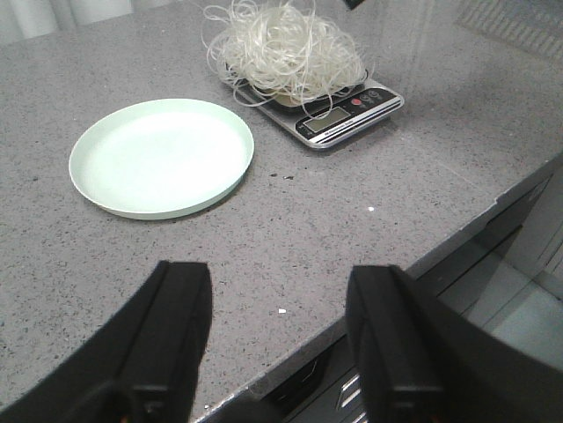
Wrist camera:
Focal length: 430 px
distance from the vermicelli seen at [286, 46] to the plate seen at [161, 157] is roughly 17.7 centimeters
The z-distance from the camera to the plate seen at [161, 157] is 45.8 centimeters.
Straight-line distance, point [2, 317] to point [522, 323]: 130.8 centimeters.
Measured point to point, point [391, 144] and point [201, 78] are 27.0 centimeters apart.
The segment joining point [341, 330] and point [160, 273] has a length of 26.2 centimeters.
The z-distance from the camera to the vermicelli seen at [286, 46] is 45.7 centimeters.
